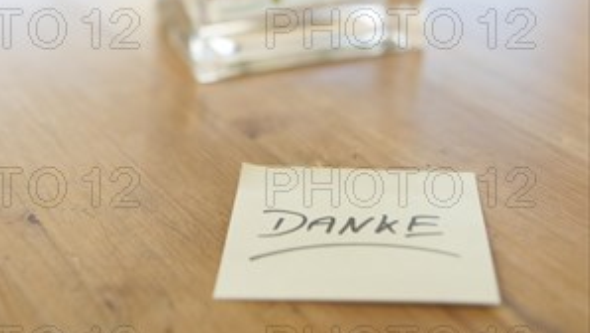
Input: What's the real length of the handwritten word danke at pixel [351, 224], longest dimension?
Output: Approx. 5.5 cm.
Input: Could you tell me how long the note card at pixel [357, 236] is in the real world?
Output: Approx. 7.9 cm.
